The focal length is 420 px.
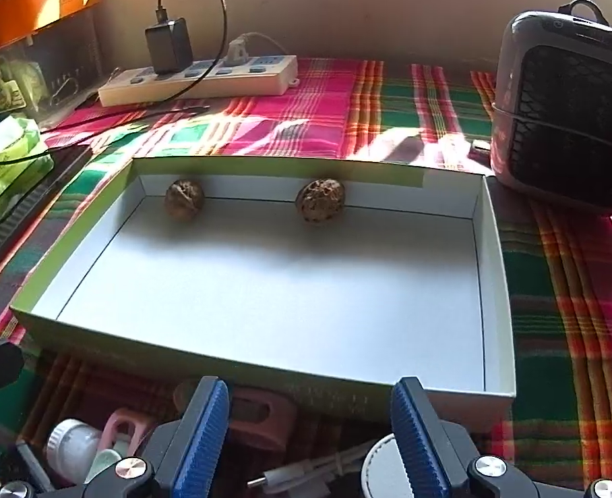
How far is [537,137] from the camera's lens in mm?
233

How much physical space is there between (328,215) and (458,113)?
23.2cm

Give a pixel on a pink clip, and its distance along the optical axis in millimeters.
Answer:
(127, 428), 151 millimeters

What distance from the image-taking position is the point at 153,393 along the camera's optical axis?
0.180m

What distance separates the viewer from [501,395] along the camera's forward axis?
0.426ft

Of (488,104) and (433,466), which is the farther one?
(488,104)

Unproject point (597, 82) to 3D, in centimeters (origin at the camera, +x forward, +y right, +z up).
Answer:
(19.1, 17.5, 10.5)

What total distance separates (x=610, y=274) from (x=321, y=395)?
0.202 m

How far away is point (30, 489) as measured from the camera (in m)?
0.060

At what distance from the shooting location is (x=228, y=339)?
0.656 ft

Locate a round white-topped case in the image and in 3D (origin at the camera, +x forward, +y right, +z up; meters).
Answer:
(387, 482), at (0.117, 0.027, -0.075)

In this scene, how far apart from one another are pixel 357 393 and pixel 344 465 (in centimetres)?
3.0

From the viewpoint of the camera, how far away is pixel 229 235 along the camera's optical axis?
257 mm

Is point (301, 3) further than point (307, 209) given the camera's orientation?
Yes

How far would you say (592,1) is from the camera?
1.259 feet

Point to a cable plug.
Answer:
(289, 480)

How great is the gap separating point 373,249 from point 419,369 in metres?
0.081

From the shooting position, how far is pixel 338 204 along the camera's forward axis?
0.792ft

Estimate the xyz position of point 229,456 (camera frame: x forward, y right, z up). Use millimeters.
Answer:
(150, -31, -83)

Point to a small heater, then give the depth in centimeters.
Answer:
[575, 121], 21.2 centimeters

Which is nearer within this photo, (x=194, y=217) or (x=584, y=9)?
(x=194, y=217)
